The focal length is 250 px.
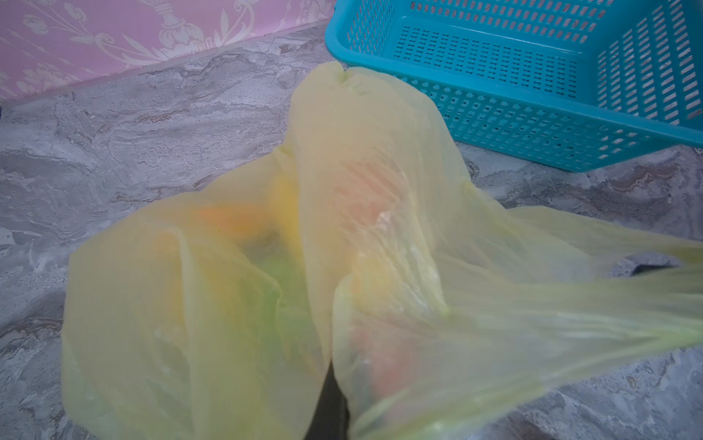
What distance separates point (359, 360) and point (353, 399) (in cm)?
1.5

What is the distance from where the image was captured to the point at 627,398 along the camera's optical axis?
218mm

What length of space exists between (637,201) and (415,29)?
0.357 m

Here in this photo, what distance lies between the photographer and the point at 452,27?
1.245 feet

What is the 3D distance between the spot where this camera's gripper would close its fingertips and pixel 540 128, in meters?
0.269

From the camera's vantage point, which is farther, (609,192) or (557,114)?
(609,192)

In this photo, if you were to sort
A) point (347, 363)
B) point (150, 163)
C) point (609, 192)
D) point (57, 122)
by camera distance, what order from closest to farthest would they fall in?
point (347, 363)
point (609, 192)
point (150, 163)
point (57, 122)

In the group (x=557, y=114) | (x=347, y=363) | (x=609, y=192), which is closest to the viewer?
(x=347, y=363)

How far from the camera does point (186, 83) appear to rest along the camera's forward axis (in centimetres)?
36.7

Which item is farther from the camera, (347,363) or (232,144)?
(232,144)

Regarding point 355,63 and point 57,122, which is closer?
point 355,63

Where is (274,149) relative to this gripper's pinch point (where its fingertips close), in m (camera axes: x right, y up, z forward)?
(-0.094, 0.130, 0.223)

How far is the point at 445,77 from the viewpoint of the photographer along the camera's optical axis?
213 mm

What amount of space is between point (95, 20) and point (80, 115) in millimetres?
124

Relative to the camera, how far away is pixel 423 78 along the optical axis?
0.708 ft

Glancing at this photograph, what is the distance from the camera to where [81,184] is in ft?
1.027

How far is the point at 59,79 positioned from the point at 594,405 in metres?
0.775

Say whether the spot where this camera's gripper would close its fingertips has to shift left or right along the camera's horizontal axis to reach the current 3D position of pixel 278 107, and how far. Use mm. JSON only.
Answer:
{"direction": "left", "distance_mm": 98}

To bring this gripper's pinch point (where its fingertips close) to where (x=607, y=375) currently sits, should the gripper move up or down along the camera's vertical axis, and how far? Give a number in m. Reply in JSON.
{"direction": "down", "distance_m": 0.084}

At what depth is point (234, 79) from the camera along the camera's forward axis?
36.7 cm

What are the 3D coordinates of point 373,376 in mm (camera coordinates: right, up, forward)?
(8, -50, 82)

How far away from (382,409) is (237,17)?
50.3 cm

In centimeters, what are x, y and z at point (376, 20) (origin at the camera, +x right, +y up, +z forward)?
(3.7, 23.8, 32.2)

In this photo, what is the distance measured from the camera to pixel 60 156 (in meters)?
0.329

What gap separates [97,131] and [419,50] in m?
0.470

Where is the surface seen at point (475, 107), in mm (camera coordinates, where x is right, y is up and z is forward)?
(125, 99, 243)

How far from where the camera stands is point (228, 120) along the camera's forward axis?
1.118 ft
